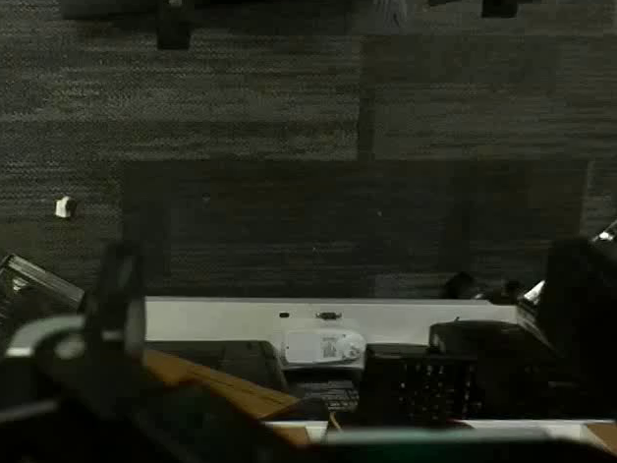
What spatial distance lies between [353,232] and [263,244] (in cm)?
19.1

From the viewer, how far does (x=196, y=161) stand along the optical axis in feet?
4.788

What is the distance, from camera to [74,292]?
1235mm

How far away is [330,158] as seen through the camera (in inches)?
58.93

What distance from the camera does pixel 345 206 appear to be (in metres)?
1.522

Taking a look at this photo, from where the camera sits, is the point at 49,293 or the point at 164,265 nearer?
the point at 49,293

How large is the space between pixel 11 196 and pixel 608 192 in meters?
1.257

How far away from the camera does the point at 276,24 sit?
1.426 meters

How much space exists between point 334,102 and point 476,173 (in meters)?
0.338

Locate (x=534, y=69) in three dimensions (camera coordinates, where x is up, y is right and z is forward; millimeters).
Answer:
(329, 455, 1520)

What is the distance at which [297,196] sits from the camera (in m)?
1.502

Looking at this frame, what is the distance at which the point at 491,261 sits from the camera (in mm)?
1600

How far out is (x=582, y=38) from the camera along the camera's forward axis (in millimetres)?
1522

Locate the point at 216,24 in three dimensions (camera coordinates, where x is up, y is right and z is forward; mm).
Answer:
(410, -183, 1412)

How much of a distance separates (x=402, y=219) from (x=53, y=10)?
0.828 meters

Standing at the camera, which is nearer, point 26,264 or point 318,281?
point 26,264

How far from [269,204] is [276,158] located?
0.097 meters

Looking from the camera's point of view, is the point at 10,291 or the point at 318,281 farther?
the point at 318,281

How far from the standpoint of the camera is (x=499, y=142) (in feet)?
5.055

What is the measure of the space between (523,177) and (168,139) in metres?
0.747

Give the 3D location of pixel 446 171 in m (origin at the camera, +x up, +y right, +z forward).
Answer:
(0.125, 0.284, 1.538)
